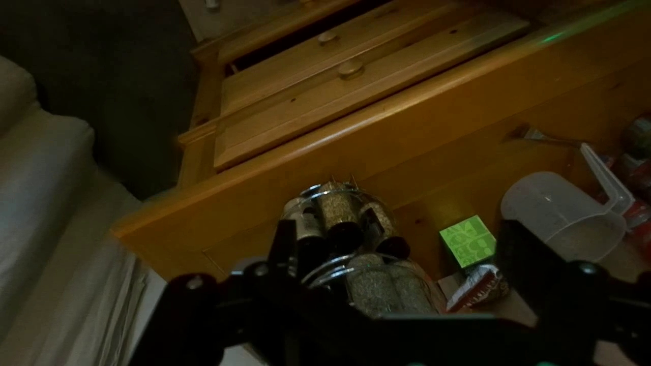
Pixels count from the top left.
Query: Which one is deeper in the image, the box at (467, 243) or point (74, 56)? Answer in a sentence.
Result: It would be point (74, 56).
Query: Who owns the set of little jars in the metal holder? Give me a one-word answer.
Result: Unknown
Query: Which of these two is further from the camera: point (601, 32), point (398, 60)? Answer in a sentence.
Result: Point (398, 60) is further.
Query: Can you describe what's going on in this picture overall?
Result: This is a dim, tilted view of wooden furniture with round knobs, seen past the dark gripper at the bottom. Small jars in a metal rack, a green box, a packet and a clear plastic jug sit against the orange-toned wood. Pale fabric hangs in folds on the left, beside a dark floor.
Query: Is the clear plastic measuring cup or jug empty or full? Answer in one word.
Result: Empty
